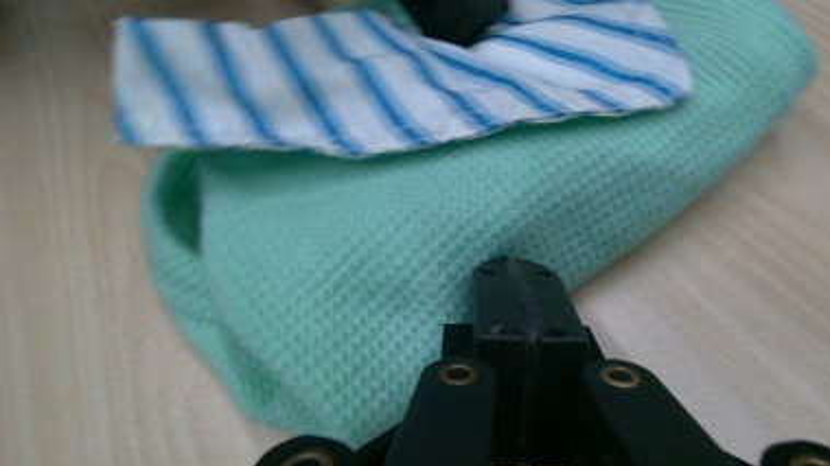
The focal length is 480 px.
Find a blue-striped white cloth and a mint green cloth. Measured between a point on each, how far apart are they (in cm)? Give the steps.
Blue-striped white cloth: at (333, 84), depth: about 11.9 cm
Mint green cloth: at (318, 250), depth: about 10.5 cm
Gap in the image plane: about 4.2 cm
Depth gap = 11.9 - 10.5 = 1.4 cm
Distance = sqrt(gap in the image plane^2 + depth gap^2) = sqrt(4.2^2 + 1.4^2) = 4.4 cm
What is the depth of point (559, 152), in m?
0.11
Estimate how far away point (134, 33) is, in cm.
11.8
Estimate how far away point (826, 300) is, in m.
0.12
